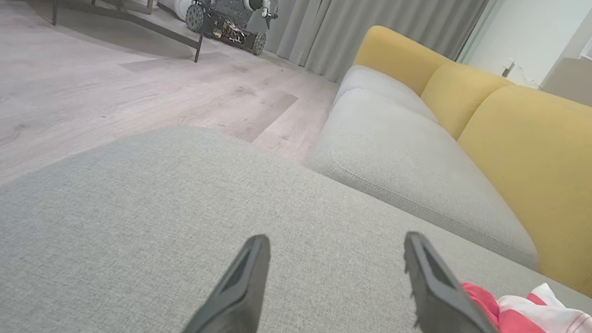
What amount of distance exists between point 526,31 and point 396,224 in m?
2.345

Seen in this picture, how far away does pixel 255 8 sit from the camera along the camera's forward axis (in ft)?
10.709

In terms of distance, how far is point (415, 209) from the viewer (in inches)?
26.31

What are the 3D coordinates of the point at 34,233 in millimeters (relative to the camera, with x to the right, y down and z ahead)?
(-186, 48, 254)

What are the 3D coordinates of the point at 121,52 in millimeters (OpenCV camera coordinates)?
(-865, -562, 1881)

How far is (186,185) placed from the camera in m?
0.362

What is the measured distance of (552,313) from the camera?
0.236m

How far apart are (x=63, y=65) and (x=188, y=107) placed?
47.8cm

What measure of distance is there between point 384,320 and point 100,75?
1.604 metres

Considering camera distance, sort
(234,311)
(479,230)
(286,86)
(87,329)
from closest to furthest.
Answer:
(234,311) < (87,329) < (479,230) < (286,86)

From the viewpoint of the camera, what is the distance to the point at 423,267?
0.082 meters

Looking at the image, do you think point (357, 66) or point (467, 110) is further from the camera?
point (357, 66)

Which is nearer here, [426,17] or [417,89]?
[417,89]

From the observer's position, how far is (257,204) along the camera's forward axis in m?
0.368

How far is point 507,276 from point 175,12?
355.0 centimetres

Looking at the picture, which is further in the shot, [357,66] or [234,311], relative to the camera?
[357,66]

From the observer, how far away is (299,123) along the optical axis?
77.75 inches

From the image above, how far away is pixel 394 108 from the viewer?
1.352 meters

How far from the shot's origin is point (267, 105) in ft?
6.694

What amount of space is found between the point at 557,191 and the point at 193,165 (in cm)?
86.5

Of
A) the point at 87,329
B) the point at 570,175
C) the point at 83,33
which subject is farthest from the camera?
the point at 83,33

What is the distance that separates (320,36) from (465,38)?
1462mm

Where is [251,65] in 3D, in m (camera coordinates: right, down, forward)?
(-0.333, -0.774, 2.826)
